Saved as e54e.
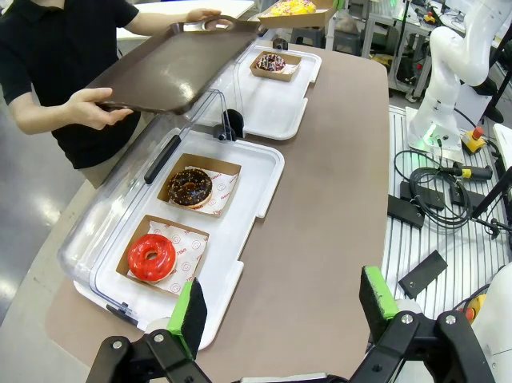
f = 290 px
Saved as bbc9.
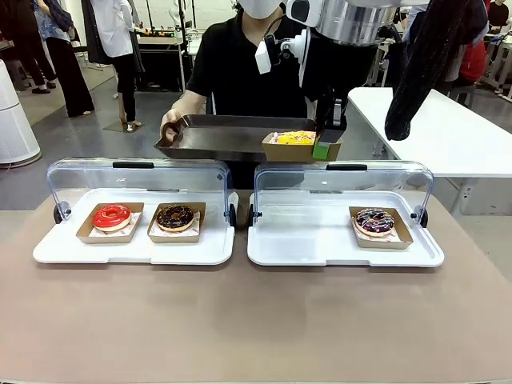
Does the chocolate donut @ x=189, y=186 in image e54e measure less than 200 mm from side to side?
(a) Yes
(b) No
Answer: a
